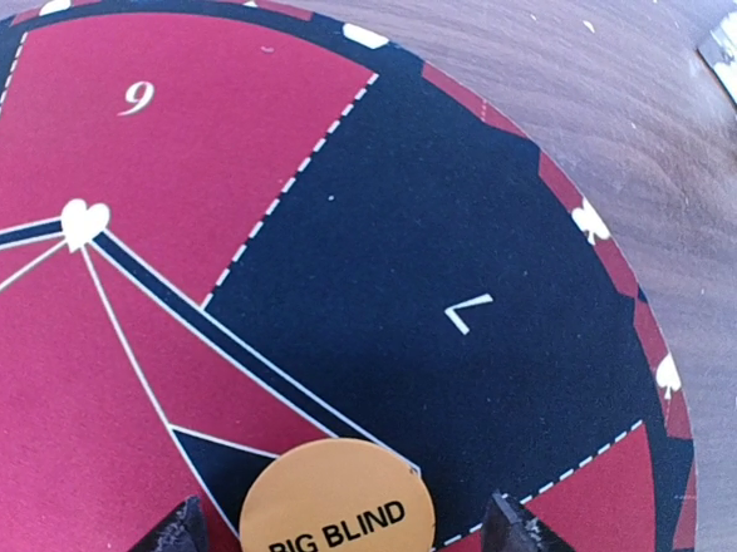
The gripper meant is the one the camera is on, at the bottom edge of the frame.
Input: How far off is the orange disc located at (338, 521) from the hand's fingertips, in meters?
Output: Something like 0.003 m.
